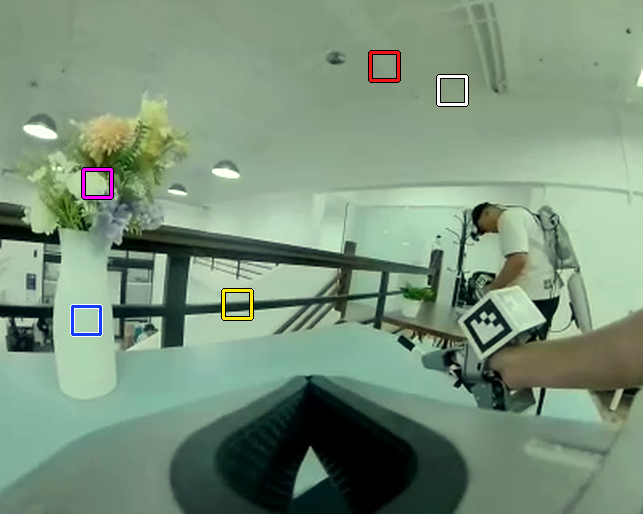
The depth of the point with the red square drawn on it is 2.740 m.
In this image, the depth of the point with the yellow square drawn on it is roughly 0.813 m.
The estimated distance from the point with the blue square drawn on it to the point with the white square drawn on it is 4.208 m.
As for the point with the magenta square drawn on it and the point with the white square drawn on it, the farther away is the point with the white square drawn on it.
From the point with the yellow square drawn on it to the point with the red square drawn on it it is 3.519 m.
